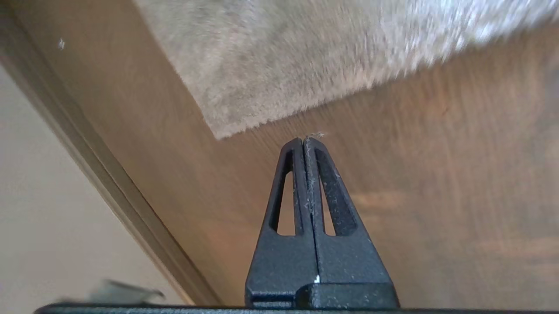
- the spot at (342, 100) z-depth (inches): 10.3
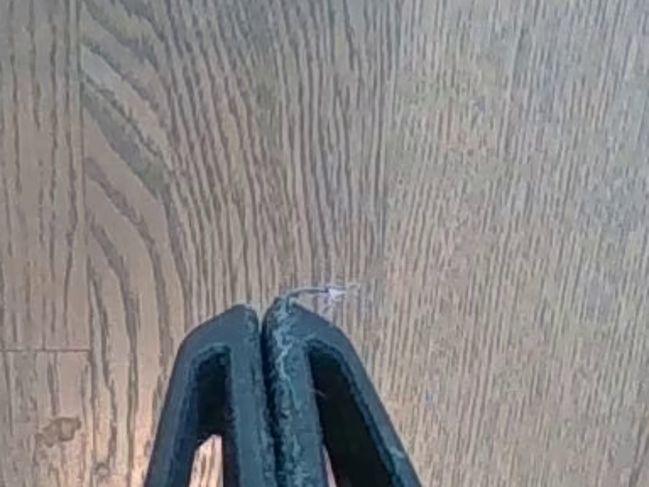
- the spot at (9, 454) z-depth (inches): 18.8
